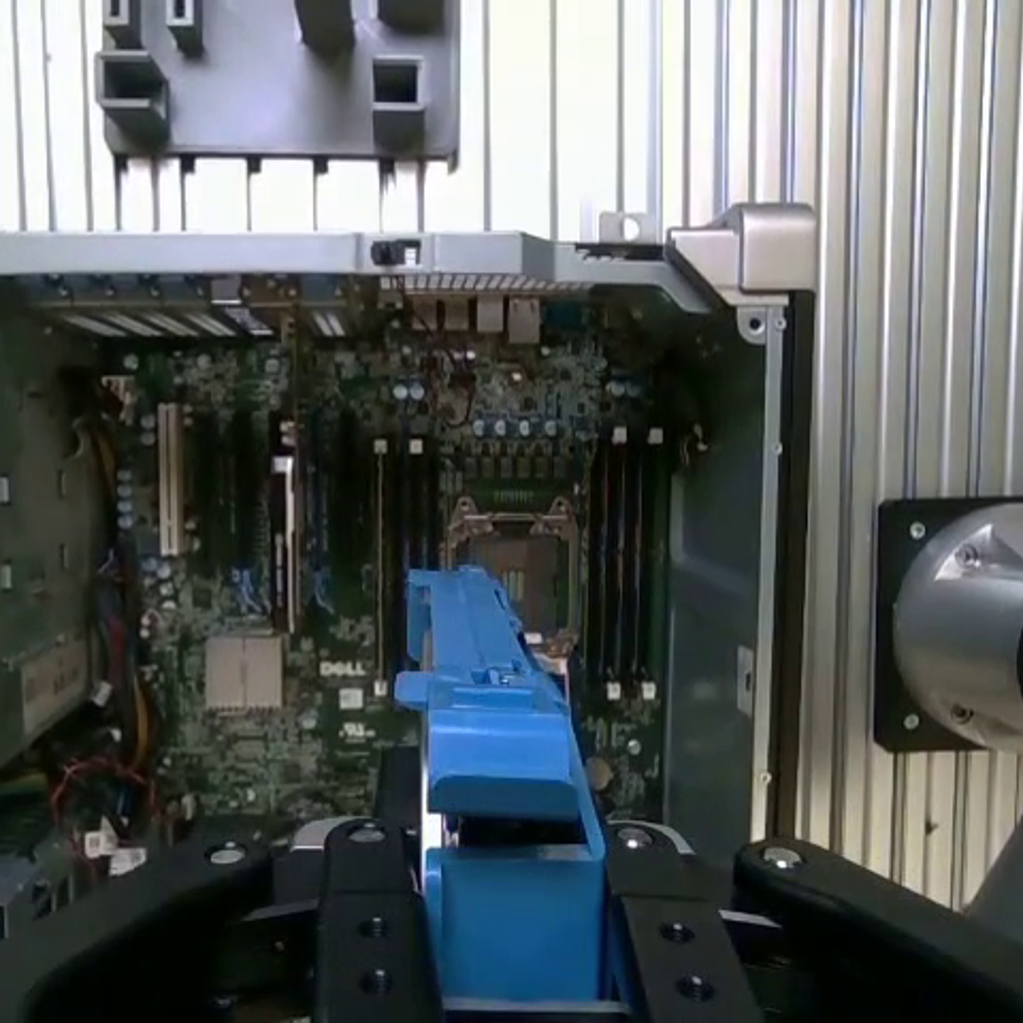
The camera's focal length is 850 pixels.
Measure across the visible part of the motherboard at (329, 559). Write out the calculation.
Real size ≈ 30.9 cm
Edge pixels: (136, 561), (662, 557)
Apparent size = √((662 - 136)² + (561 - 557)²) = 526 px
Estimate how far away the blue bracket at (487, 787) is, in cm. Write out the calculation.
Real size ≈ 2.1 cm
Edge pixels: (427, 796), (583, 773)
Apparent size = √((583 - 427)² + (796 - 773)²) = 158 px
Distance = focal length × real size / apparent size = 850 × 2.1 / 158 = 11.3 cm
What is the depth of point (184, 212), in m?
0.497
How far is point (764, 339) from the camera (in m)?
0.345
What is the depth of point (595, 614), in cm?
50.2
